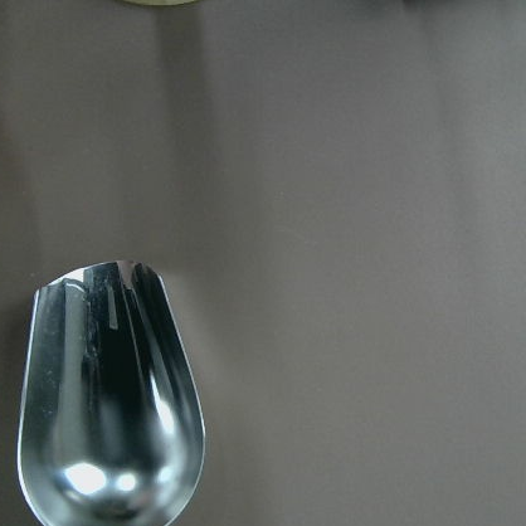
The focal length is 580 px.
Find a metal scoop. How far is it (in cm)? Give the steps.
Location: (110, 452)
Opposite edges: (20, 422), (203, 422)
Size in pixels = 203 - 20 = 183 px
Real size: about 9.5 cm
Depth = focal length * real size / size in pixels = 580 * 9.5 / 183 = 30.1 cm
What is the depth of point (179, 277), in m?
0.332
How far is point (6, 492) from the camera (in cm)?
33.6
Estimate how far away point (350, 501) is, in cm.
33.1
